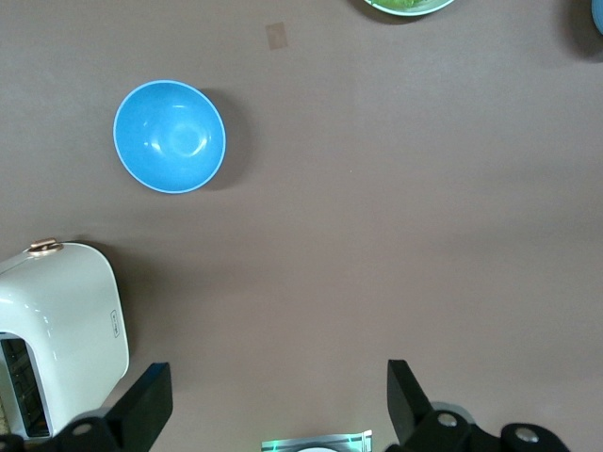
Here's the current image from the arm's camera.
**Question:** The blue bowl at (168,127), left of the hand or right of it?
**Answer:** Left.

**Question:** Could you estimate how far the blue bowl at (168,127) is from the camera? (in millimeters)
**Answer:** 477 mm.

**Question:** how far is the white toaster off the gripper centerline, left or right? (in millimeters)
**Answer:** 267 mm left.

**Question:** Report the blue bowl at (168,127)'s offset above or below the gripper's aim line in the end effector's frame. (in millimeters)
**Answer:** 169 mm up.

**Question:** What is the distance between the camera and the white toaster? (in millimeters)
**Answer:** 416 mm.

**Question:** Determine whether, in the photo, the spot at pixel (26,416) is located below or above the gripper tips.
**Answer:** Below.

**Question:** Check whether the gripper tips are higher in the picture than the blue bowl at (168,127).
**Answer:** No.

